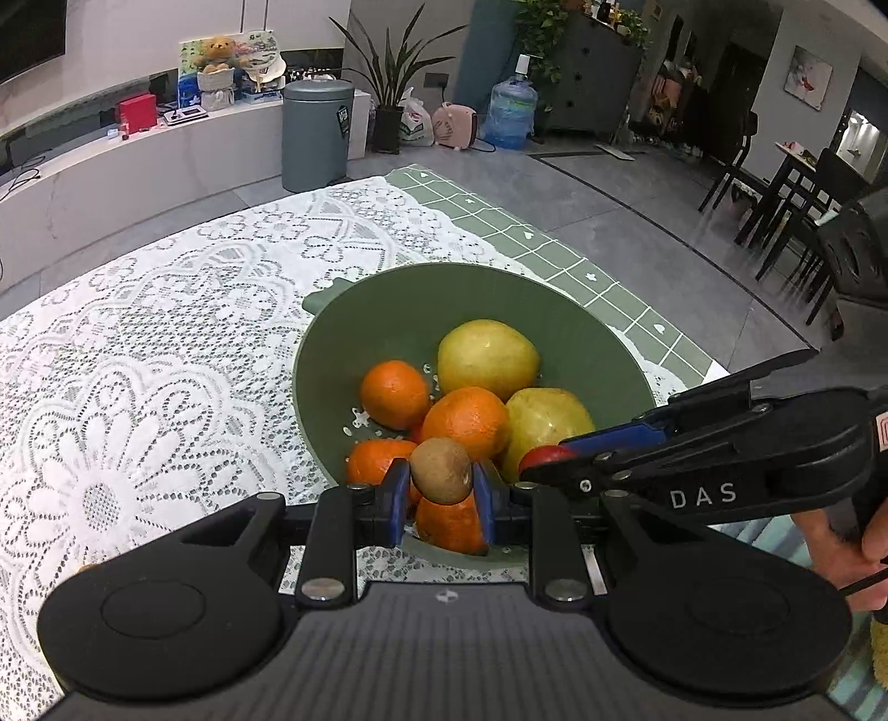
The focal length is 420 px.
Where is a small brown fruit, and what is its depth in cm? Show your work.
Position in the image: (439, 461)
Opposite edges: (438, 438), (442, 505)
Size in the image = √((442 - 438)² + (505 - 438)²) = 67 px
Physical size ≈ 2.6 cm
Depth = focal length × physical size / size in the image = 420 × 2.6 / 67 = 16.3 cm
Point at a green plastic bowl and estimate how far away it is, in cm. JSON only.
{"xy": [399, 314], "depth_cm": 26.6}
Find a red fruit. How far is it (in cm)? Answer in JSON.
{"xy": [541, 456], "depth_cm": 18.2}
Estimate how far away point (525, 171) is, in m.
1.897
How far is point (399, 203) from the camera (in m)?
0.497
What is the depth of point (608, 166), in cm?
238.8
